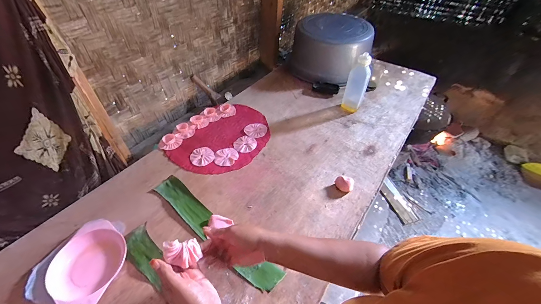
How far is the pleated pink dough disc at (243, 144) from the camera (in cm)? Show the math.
Opposite edges: (233, 144), (257, 144)
True span: about 8.1 cm
Span in pixels = 257 - 233 = 24 px
Focal length: about 240 px
Depth = focal length * true span / span in pixels = 240 * 8.1 / 24 = 81.0 cm
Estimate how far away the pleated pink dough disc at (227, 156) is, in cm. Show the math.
Opposite edges: (214, 157), (238, 157)
True span: about 7.8 cm
Span in pixels = 238 - 214 = 24 px
Depth = focal length * true span / span in pixels = 240 * 7.8 / 24 = 78.0 cm
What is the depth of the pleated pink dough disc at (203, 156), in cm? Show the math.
Opposite edges: (189, 157), (214, 157)
True span: about 8.1 cm
Span in pixels = 214 - 189 = 25 px
Depth = focal length * true span / span in pixels = 240 * 8.1 / 25 = 77.8 cm
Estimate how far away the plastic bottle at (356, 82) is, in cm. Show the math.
Opposite edges: (367, 52), (347, 112)
True span: about 22.9 cm
Span in pixels = sqrt((367 - 347)^2 + (112 - 52)^2) = 63 px
Depth = focal length * true span / span in pixels = 240 * 22.9 / 63 = 87.2 cm
